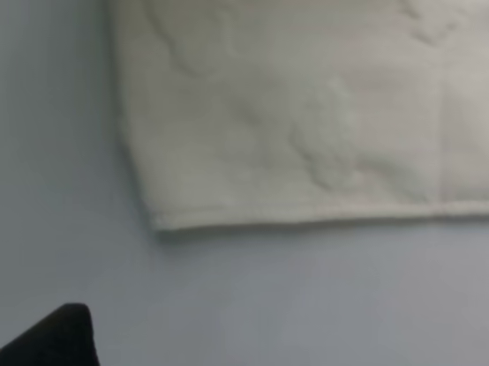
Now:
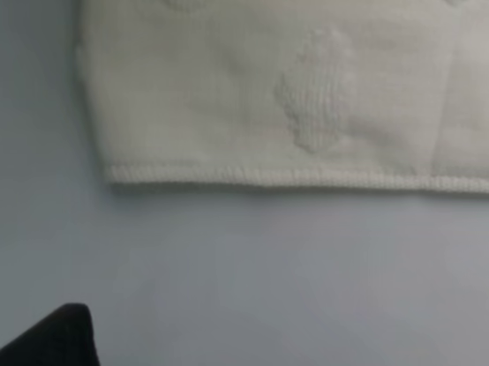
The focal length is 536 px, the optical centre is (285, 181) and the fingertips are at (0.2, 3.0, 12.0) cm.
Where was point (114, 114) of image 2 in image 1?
[154, 169]
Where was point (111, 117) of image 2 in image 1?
[151, 172]
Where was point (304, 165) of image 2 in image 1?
[324, 200]
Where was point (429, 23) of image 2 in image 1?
[413, 62]
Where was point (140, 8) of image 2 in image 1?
[165, 75]
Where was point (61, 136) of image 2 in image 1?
[111, 192]
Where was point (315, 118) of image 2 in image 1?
[327, 158]
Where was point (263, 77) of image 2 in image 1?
[276, 126]
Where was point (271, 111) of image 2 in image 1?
[287, 155]
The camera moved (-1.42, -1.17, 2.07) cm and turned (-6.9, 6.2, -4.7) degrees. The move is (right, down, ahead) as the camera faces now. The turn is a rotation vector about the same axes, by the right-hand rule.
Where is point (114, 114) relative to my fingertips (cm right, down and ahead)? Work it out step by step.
Match in image 1: (154, 169)
Lens distortion: small
With the camera's turn undone = (154, 169) rotated by (6.9, -6.2, 4.7) degrees = (93, 89)
Parallax in y = 89 − 114 = -25 px
Pixels from centre = 89 − 181 = -92 px
Depth = (focal length × move down − pixels from centre × move ahead) / parallax = (536 × (-1.17) − (-92) × 2.07) / (-25) = (-627.12 − (-190.44)) / (-25) = -436.68 / (-25) = 17.5 cm
Right of the camera = (x − centre x) × depth / focal length = (114 − 285) × 17.5 / 536 = -5.6 cm
Down from the camera = (y − centre y) × depth / focal length = (114 − 181) × 17.5 / 536 = -2.2 cm
From the fingertips = (right, down, depth) − fingertips = (-5.6, -2.2, 17.5) − (0.2, 3.0, 12.0) = (-5.8, -5.2, 5.5) cm
Between the fingers? no
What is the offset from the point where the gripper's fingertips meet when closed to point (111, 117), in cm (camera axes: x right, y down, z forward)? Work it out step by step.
Match in image 1: (151, 172)
Lens distortion: small
With the camera's turn undone = (151, 172) rotated by (6.9, -6.2, 4.7) degrees = (90, 92)
Parallax in y = 92 − 117 = -25 px
Pixels from centre = 92 − 181 = -89 px
Depth = (focal length × move down − pixels from centre × move ahead) / parallax = (536 × (-1.17) − (-89) × 2.07) / (-25) = (-627.12 − (-184.23)) / (-25) = -442.89 / (-25) = 17.7 cm
Right of the camera = (x − centre x) × depth / focal length = (111 − 285) × 17.7 / 536 = -5.7 cm
Down from the camera = (y − centre y) × depth / focal length = (117 − 181) × 17.7 / 536 = -2.1 cm
From the fingertips = (right, down, depth) − fingertips = (-5.7, -2.1, 17.7) − (0.2, 3.0, 12.0) = (-5.9, -5.1, 5.7) cm
Between the fingers? no
